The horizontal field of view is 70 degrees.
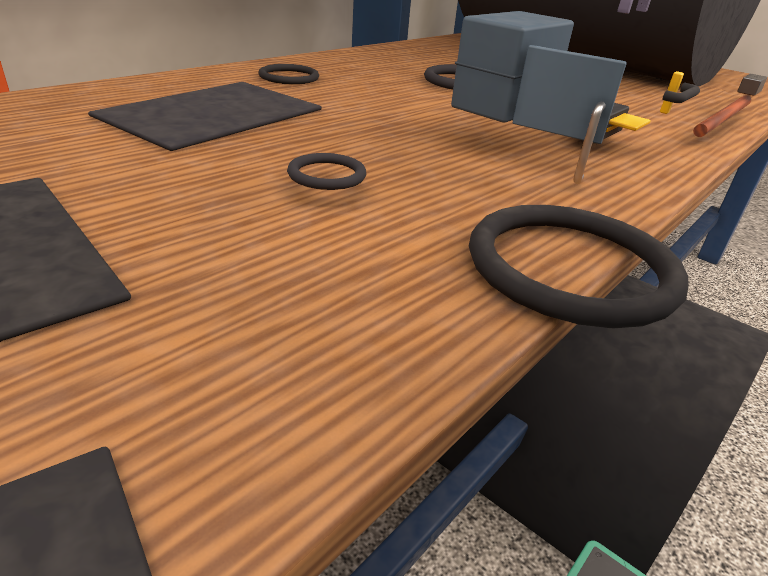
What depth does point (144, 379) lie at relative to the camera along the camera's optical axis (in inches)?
22.37

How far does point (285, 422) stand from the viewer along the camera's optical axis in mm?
535

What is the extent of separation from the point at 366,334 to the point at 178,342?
216mm

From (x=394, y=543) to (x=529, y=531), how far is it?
1.543ft

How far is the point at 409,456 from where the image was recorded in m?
0.52

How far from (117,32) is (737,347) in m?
2.75

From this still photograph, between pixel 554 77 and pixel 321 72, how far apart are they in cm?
91.4

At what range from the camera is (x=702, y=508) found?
1433mm

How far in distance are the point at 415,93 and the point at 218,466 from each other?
4.441 feet

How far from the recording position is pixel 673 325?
1335 mm

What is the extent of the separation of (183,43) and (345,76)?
1.52 meters

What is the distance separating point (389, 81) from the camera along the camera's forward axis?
169.6 centimetres

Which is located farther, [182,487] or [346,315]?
[346,315]

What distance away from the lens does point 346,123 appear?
132.1 cm

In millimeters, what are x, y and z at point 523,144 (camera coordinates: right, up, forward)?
(330, 340, 1291)

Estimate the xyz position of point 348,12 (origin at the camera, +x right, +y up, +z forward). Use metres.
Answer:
(-0.228, 1.772, 3.508)

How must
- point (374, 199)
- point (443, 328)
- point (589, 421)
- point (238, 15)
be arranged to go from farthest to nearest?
point (238, 15), point (589, 421), point (374, 199), point (443, 328)

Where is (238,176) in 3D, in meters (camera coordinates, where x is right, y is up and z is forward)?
(-0.270, 0.207, 1.013)

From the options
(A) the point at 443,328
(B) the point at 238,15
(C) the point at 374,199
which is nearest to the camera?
(A) the point at 443,328

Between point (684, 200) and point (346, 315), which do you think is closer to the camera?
point (346, 315)

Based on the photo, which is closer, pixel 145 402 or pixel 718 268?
pixel 145 402

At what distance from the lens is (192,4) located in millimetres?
2736

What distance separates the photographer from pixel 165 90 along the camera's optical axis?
1433mm
